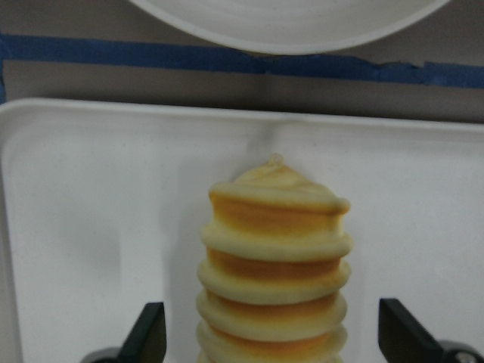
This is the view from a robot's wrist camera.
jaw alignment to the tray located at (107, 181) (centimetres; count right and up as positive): [-7.4, 5.7]
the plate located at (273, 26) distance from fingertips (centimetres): 12.0
